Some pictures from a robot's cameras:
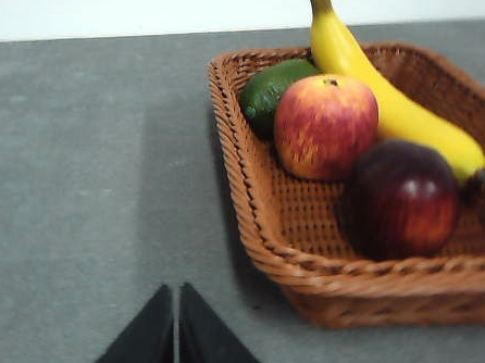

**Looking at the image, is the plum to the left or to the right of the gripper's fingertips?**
right

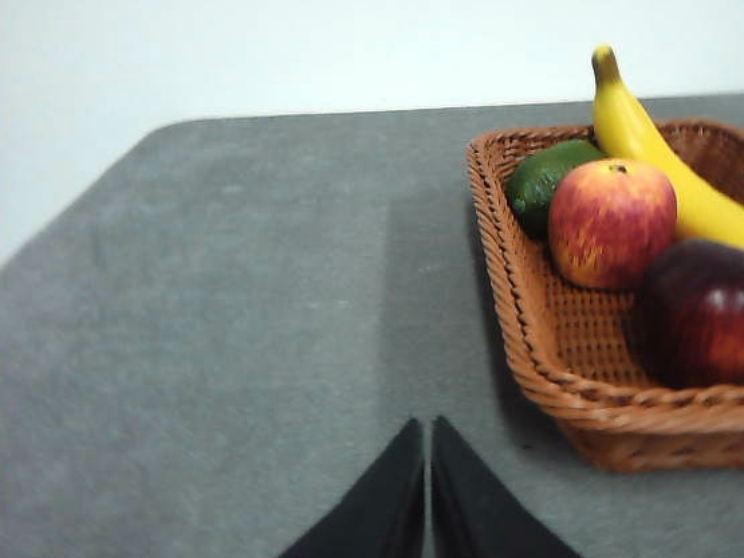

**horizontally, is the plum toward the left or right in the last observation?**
right

